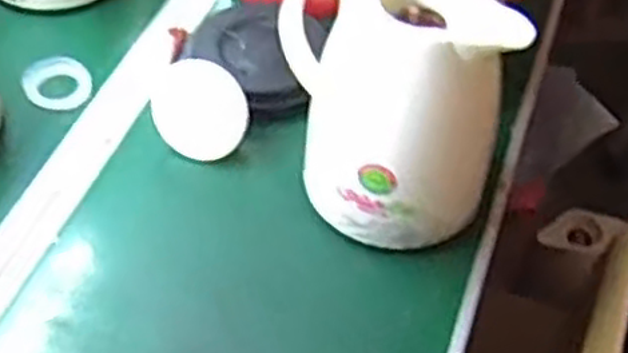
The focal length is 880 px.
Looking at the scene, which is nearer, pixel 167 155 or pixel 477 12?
pixel 477 12

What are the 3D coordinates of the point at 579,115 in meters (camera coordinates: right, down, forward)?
(0.421, -0.096, 1.392)

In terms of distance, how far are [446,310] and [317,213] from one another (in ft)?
0.45

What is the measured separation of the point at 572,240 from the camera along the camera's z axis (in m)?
1.73

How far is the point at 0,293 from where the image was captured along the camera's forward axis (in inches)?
27.72

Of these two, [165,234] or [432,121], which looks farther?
[165,234]

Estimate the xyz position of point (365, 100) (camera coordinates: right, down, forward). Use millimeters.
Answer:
(39, -57, 666)

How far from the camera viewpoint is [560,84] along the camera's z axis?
1.38m

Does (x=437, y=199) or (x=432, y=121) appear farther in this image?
(x=437, y=199)

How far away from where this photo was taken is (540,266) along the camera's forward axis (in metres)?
1.59

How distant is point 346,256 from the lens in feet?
2.38

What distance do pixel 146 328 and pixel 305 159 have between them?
199mm

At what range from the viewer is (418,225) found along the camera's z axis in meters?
0.72

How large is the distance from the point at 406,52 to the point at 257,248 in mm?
210

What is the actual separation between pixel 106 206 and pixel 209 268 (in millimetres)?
115

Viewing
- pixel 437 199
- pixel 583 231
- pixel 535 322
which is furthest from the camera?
pixel 583 231

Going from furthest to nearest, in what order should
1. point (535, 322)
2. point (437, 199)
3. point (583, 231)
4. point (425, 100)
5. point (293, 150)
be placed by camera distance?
point (583, 231)
point (535, 322)
point (293, 150)
point (437, 199)
point (425, 100)

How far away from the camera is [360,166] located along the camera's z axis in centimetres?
68.0

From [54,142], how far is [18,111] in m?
0.05

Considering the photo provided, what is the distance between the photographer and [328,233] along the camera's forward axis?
73.9 centimetres

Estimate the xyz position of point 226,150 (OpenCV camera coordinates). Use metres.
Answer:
(-0.078, -0.023, 0.792)

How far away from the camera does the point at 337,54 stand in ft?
2.28

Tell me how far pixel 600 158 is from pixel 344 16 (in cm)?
157.3
